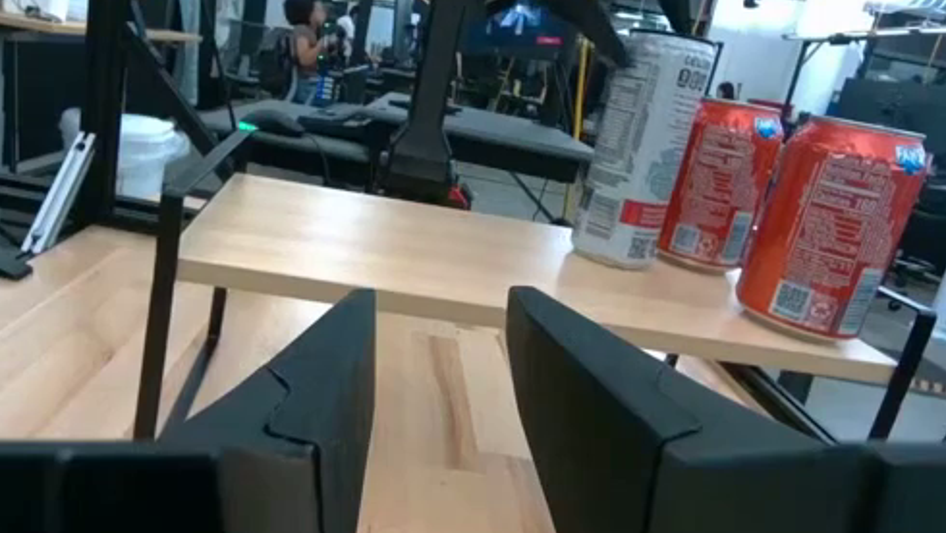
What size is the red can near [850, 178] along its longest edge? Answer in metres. 0.114m end to end.
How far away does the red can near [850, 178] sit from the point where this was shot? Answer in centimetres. The depth is 31.8cm.
